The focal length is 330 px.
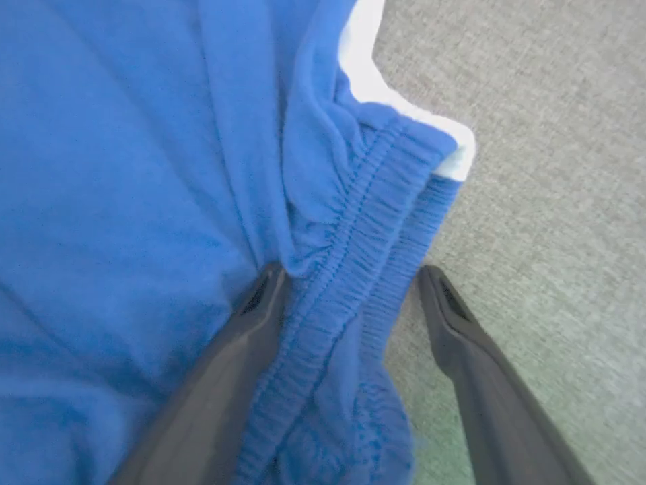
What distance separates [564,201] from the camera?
9.4 centimetres

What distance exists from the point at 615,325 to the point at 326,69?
4.36 inches

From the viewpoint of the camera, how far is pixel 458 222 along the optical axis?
9.6cm

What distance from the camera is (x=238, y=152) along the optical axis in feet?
0.338

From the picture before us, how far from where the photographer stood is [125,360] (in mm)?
99

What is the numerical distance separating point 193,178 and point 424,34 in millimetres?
87

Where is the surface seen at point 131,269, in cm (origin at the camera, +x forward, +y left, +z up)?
(10.3, 5.7, -0.8)

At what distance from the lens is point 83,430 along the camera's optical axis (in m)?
0.092

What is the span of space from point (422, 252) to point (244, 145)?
0.062 m

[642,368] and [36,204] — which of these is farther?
[36,204]

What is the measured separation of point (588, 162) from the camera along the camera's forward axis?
95mm

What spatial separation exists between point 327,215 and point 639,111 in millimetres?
103

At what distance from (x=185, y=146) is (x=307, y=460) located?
0.330 feet

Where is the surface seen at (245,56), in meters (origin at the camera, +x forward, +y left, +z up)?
(0.101, 0.023, 0.056)

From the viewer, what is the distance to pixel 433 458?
9.0cm

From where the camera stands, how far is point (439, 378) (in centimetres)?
9.3

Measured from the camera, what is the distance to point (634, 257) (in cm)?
9.0

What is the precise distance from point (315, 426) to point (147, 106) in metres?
0.112

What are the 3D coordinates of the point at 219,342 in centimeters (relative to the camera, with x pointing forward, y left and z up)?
(7.7, 2.3, -2.3)

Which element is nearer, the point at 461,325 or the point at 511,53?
the point at 461,325
